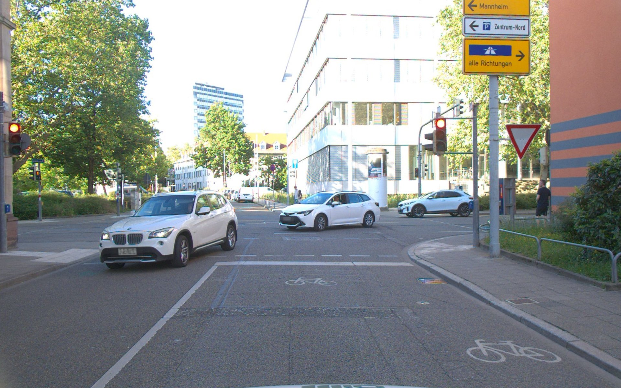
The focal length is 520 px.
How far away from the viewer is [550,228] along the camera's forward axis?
11.6 metres

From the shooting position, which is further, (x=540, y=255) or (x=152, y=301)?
(x=540, y=255)

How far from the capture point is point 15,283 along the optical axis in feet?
31.3

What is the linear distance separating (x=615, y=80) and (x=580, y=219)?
6781mm

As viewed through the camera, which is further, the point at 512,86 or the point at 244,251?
the point at 512,86

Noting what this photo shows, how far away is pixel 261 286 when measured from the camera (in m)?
8.48

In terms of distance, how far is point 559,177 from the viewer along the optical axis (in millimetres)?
17005

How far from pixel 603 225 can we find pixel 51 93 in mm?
35870

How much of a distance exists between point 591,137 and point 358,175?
106 feet

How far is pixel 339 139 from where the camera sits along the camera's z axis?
47.1m

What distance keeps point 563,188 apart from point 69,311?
1494 cm

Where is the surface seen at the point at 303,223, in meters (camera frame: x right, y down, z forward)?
(-0.46, 1.15, 19.36)

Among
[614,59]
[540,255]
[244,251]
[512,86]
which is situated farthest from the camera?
[512,86]

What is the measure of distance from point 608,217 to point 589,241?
0.55 metres

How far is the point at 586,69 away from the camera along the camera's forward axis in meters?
15.5

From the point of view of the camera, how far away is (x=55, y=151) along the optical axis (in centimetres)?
4202

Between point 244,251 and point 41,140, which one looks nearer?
point 244,251

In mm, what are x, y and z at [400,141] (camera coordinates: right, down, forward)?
(7767, -4342, 47824)

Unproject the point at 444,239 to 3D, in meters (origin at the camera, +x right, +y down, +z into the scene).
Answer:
(4.01, 1.43, 16.21)

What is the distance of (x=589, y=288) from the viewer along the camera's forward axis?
7.74 meters

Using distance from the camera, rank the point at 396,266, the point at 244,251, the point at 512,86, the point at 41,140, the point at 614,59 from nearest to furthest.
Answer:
the point at 396,266, the point at 244,251, the point at 614,59, the point at 41,140, the point at 512,86

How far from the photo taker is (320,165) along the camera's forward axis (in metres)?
53.2

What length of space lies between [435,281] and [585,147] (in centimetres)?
900
